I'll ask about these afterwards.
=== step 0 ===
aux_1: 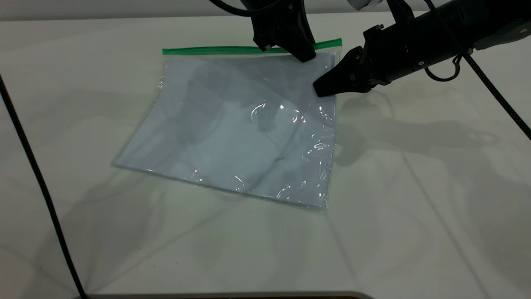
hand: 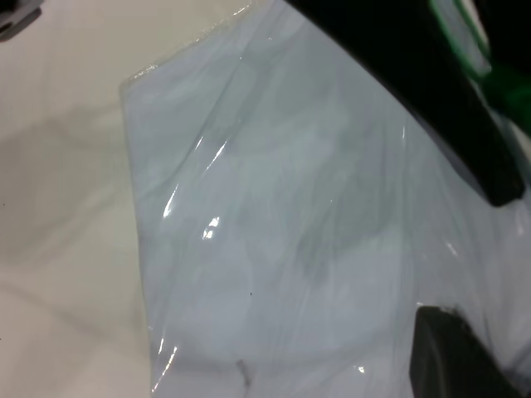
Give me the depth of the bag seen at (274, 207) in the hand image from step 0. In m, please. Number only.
0.269
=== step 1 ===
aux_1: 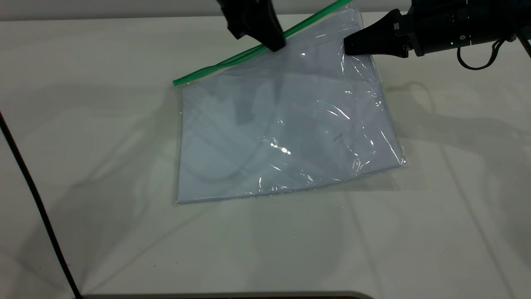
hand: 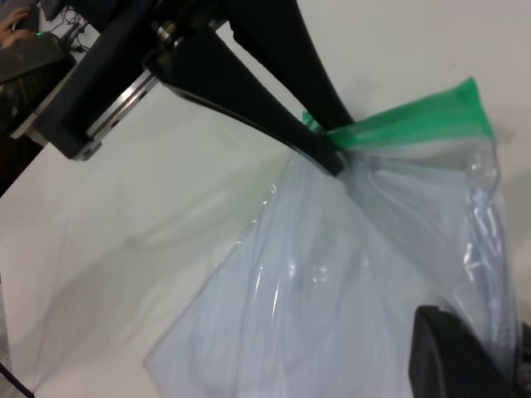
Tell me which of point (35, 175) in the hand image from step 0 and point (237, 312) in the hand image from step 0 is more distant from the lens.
point (35, 175) in the hand image from step 0
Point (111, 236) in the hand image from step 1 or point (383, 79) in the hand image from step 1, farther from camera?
point (111, 236) in the hand image from step 1
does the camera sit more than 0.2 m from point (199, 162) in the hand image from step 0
yep
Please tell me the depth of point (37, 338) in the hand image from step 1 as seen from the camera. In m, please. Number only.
0.501
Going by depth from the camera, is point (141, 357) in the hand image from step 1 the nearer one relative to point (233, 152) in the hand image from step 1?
yep
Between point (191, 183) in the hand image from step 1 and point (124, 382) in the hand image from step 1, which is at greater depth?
point (191, 183) in the hand image from step 1
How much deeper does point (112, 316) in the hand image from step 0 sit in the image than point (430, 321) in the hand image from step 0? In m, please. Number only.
0.173
